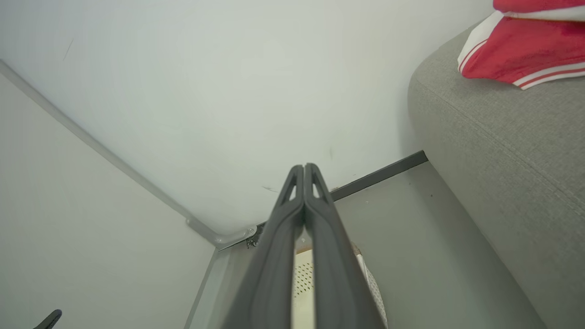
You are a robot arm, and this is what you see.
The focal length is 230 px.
Q: Compute the depth of the surface at 420,244 in camera coordinates. Tell me briefly.
A: About 52.4 cm from the camera.
Q: please estimate depth for the surface at 327,84
Tell me briefly.
A: Depth: 56.0 cm.
Q: Need the closer of the surface at 479,252 and the surface at 203,266 to the camera. Answer in a sentence.
A: The surface at 479,252 is nearer.
Q: depth from camera for the surface at 166,158
Tell me briefly.
A: Looks like 74.0 cm.
Q: the depth at the surface at 449,295? Tell me briefly.
A: About 42.2 cm from the camera.
